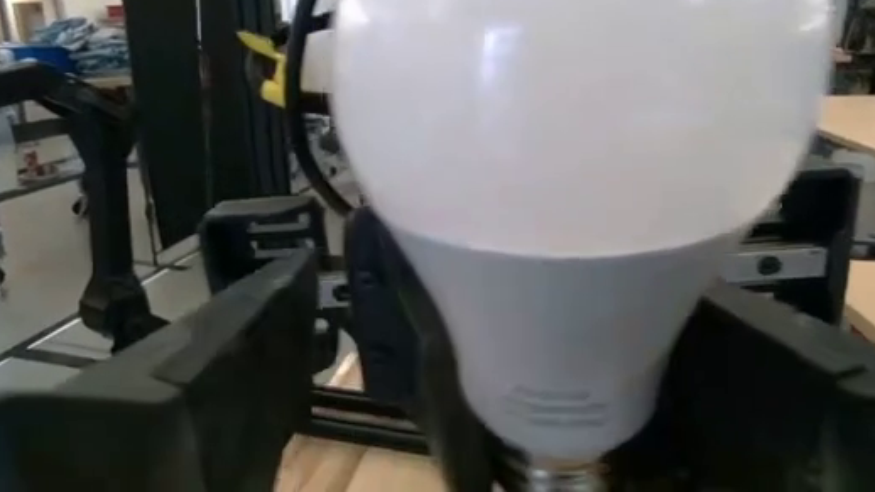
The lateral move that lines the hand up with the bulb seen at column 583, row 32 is 0.006 m right.
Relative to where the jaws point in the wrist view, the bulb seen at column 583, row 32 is 0.051 m up.
